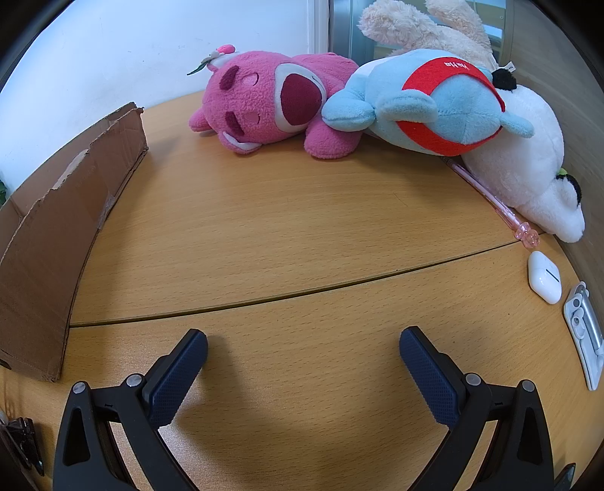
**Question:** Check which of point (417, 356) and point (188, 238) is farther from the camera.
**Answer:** Point (188, 238).

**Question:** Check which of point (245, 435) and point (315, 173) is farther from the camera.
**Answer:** Point (315, 173).

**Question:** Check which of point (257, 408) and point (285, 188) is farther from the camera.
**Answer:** Point (285, 188).

